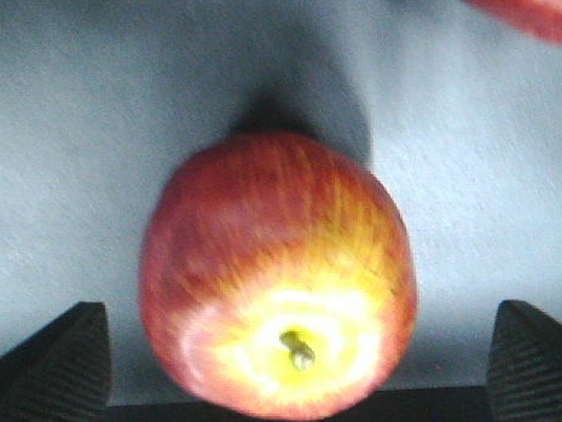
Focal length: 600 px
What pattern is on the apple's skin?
Streaks
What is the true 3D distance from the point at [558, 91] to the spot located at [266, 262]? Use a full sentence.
distance from the point at [558, 91] to the spot located at [266, 262] is roughly 0.119 m
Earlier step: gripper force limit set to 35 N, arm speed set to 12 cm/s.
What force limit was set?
35 N
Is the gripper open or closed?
The gripper is open.
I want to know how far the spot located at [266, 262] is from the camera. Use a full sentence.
The camera depth at the spot located at [266, 262] is 0.136 m.
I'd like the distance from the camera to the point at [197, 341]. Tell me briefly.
The point at [197, 341] sits 0.142 m from the camera.
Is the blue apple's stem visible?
The stem is visible, but the apple is red and yellow, not blue.
